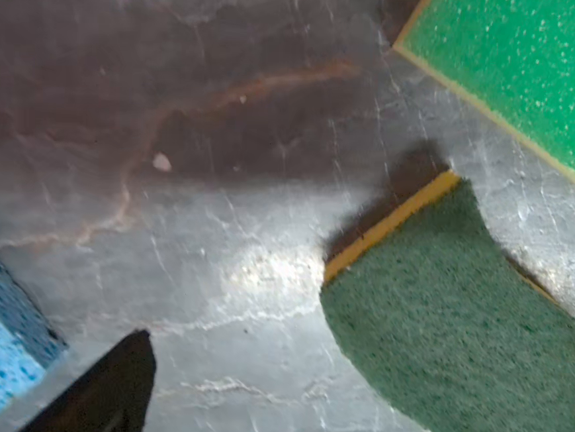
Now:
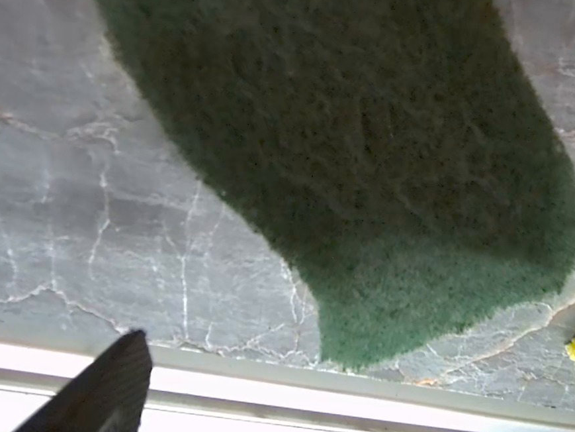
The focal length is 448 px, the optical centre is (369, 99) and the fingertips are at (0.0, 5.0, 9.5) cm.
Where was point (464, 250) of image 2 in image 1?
[548, 406]
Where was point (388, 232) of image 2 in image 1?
[498, 407]
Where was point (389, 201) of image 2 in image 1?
[492, 386]
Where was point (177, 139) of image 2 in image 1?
[375, 386]
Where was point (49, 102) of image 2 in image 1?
[290, 382]
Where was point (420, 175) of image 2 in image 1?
[504, 366]
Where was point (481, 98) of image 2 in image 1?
[520, 312]
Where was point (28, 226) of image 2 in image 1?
out of view
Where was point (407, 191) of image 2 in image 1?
[500, 377]
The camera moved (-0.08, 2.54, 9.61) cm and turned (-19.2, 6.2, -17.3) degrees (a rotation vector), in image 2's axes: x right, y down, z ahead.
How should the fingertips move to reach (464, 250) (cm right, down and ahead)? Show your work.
Same point in image 1: (548, 406)
Lens distortion: small, but non-square pixels can throw off triangulation
Depth by eye ≈ 10.3 cm
Right of the camera ≈ 2.2 cm
Down from the camera ≈ 3.3 cm
Offset = (right, down, depth) − fingertips = (2.2, 3.3, 10.3) − (0.0, 5.0, 9.5) = (2.2, -1.7, 0.8) cm
If I closed now, would that point be between the fingertips? maybe
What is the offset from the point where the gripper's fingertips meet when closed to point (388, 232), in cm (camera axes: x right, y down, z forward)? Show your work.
Same point in image 1: (498, 407)
Lens distortion: small, but non-square pixels can throw off triangulation
Depth by eye ≈ 9.8 cm
Right of the camera ≈ 0.4 cm
Down from the camera ≈ 2.7 cm
Offset = (right, down, depth) − fingertips = (0.4, 2.7, 9.8) − (0.0, 5.0, 9.5) = (0.4, -2.3, 0.3) cm
If I closed now, would that point be between the fingertips? no
